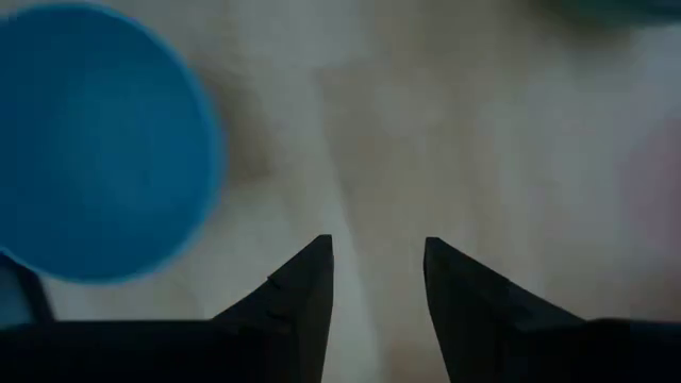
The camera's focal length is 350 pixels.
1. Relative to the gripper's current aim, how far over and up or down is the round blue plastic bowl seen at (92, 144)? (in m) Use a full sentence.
The alignment correction needed for the round blue plastic bowl seen at (92, 144) in the end effector's frame is 0.187 meters left and 0.004 meters up.
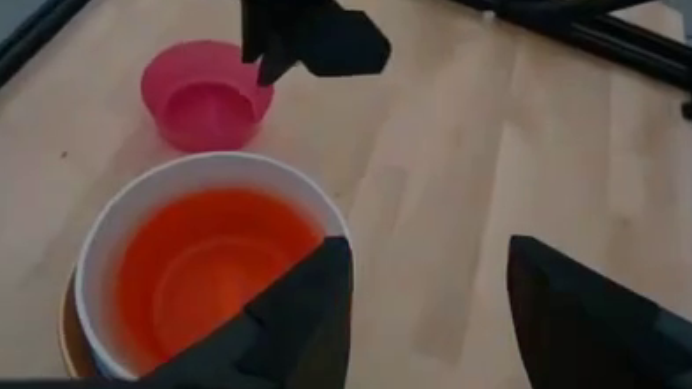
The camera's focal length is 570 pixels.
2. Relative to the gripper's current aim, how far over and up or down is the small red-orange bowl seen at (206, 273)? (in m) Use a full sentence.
The alignment correction needed for the small red-orange bowl seen at (206, 273) in the end effector's frame is 0.124 meters left and 0.134 meters down.
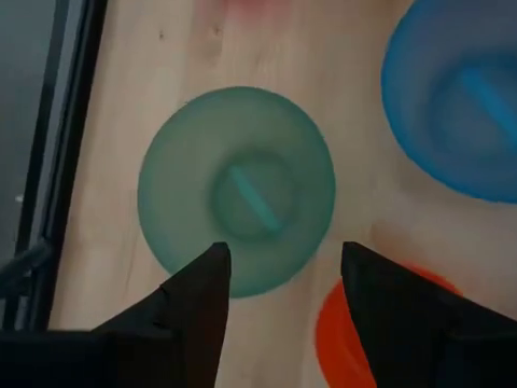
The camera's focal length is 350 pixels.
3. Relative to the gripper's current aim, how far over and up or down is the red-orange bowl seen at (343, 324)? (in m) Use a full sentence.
The alignment correction needed for the red-orange bowl seen at (343, 324) in the end effector's frame is 0.061 meters right and 0.147 meters down.
